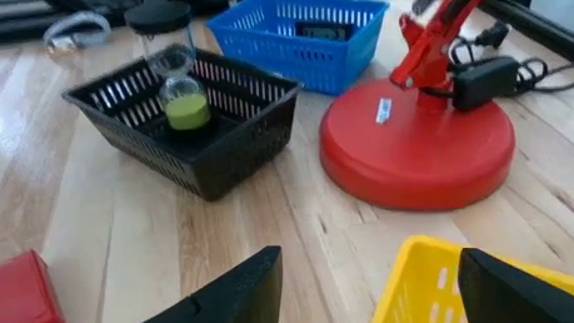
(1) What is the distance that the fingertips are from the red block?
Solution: 21.1 cm away.
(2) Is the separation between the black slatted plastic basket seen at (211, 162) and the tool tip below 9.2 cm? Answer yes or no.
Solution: No
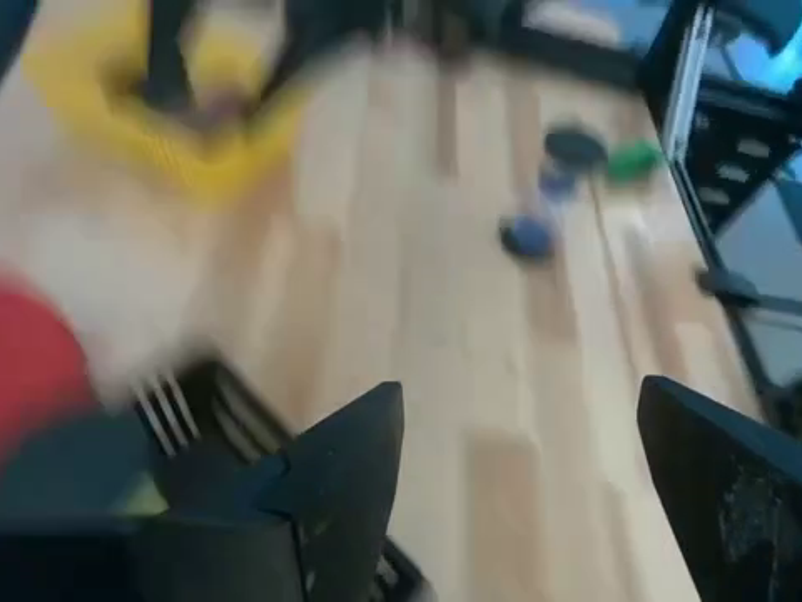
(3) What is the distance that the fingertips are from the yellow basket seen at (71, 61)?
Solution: 43.4 cm away.
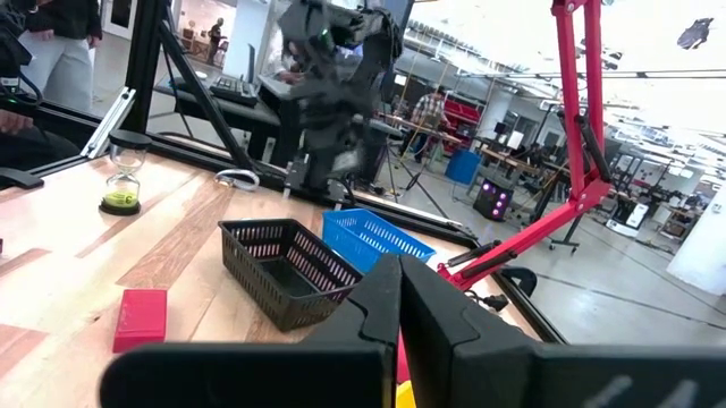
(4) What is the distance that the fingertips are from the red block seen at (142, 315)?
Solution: 28.5 cm away.
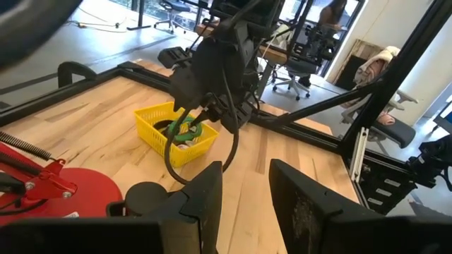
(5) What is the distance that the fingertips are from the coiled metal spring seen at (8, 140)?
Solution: 27.6 cm away.
